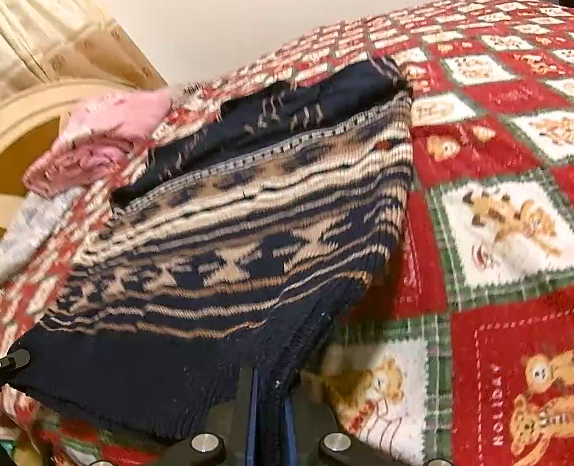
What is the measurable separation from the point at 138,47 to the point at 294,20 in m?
0.983

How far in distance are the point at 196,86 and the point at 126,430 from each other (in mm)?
1654

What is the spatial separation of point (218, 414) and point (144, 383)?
0.473 ft

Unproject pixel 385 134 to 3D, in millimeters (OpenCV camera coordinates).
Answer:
(82, -85, 268)

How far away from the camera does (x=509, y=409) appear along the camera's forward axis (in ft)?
0.332

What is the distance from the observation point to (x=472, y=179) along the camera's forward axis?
0.199 m

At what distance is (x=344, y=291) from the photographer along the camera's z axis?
0.141 metres

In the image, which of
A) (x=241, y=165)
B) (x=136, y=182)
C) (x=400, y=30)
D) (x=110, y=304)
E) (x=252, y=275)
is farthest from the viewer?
(x=400, y=30)

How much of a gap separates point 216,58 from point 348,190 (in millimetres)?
2056

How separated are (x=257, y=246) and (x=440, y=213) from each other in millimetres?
132

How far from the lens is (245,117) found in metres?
0.528

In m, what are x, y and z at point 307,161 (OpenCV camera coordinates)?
(0.020, -0.069, 0.323)

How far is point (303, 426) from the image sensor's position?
8.0cm

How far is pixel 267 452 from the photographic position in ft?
0.302

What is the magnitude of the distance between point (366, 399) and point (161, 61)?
7.462 ft

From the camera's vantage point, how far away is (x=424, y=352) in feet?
0.454

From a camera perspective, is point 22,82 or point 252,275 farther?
point 22,82

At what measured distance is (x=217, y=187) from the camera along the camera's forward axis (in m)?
0.369

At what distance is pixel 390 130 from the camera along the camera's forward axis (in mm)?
268

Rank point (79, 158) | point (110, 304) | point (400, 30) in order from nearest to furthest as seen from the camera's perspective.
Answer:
point (110, 304) → point (400, 30) → point (79, 158)

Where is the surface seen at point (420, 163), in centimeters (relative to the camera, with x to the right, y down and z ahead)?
(10.1, -5.5, 23.8)

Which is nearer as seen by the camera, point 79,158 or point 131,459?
point 131,459
